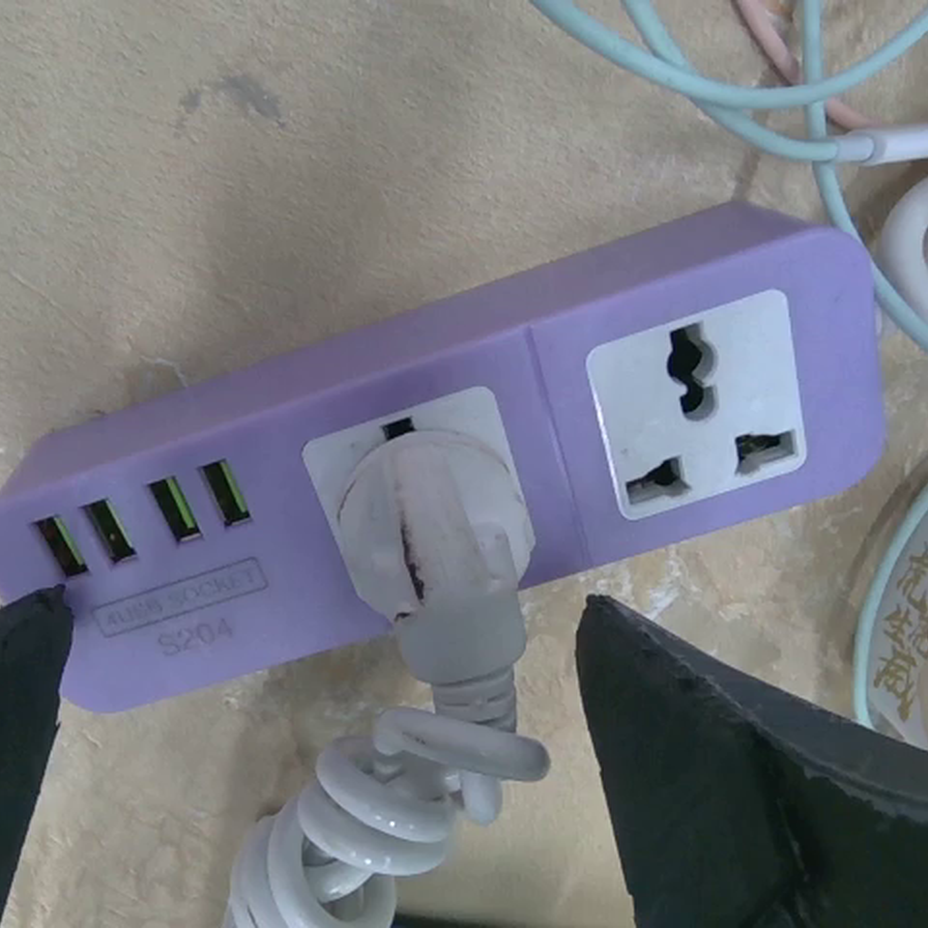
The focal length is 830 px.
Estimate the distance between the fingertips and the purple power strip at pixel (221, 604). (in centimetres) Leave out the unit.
1.9
